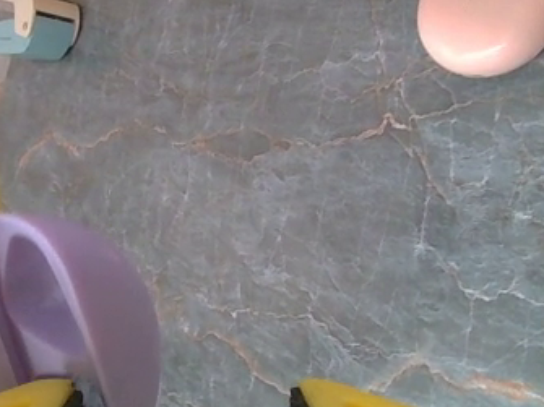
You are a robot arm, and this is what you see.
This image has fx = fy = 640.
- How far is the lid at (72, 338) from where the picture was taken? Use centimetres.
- About 8.6 cm
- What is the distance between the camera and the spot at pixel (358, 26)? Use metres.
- About 0.282 m
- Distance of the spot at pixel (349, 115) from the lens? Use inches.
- About 11.0 in
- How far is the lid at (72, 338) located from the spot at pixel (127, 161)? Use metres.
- About 0.332 m
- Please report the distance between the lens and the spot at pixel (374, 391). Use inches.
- About 10.1 in
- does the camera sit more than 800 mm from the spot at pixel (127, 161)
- No
